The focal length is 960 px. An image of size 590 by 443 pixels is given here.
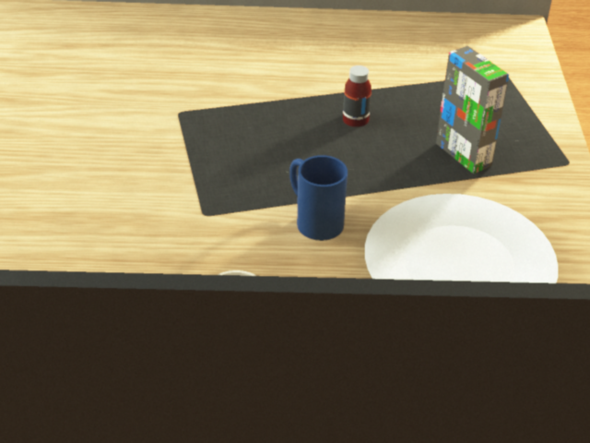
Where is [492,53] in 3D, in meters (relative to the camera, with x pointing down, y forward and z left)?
(-0.302, 1.725, -0.357)

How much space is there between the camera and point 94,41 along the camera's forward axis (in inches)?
68.10

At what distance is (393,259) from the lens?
1.308 metres

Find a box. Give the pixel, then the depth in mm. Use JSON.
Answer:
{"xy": [471, 108], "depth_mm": 1410}

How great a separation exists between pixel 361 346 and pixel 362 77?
68.0 cm

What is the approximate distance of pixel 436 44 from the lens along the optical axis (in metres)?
1.745

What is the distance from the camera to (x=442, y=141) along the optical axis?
1.504 metres

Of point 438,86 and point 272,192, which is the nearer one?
point 272,192

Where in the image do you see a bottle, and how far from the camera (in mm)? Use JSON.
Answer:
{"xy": [357, 97], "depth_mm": 1512}

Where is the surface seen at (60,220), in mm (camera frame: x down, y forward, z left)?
(-2, 1372, 332)

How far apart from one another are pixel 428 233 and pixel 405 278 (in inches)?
4.03

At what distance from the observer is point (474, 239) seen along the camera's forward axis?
1349mm

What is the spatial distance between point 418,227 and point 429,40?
52.7 centimetres

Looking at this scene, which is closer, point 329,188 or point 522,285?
point 522,285

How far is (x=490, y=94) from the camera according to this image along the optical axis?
137.0cm

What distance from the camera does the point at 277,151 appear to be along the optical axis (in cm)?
149.8

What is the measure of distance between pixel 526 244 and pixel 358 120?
0.362m

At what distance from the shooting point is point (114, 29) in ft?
5.780

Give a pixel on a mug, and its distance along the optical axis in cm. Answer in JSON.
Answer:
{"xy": [320, 199], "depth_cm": 129.8}

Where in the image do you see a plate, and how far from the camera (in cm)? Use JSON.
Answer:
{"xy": [458, 243], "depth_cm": 134.2}

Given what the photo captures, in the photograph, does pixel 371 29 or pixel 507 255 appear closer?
pixel 507 255
